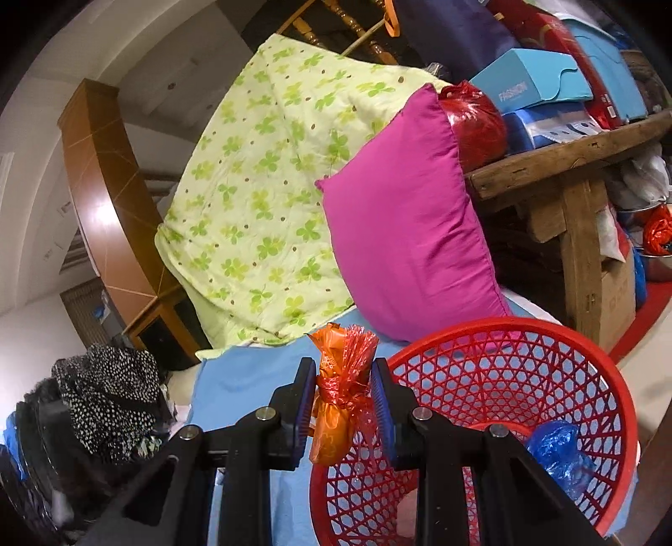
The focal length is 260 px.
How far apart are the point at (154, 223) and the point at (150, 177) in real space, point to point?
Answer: 248.3 cm
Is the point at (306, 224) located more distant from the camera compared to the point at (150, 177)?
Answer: no
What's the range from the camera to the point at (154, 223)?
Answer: 117.9 cm
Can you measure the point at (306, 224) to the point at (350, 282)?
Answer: 62.3 cm
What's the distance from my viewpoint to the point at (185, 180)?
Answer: 107.3 cm
